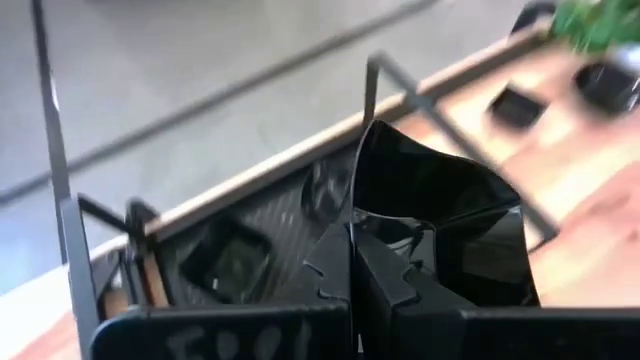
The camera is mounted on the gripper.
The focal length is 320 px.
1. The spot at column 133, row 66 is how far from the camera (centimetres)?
~191.7 cm
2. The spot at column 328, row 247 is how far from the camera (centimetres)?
~8.6 cm
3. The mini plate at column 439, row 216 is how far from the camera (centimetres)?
~14.0 cm
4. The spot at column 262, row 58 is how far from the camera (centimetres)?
~183.8 cm
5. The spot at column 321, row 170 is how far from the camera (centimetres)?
~40.8 cm
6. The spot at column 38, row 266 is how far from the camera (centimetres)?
~135.1 cm
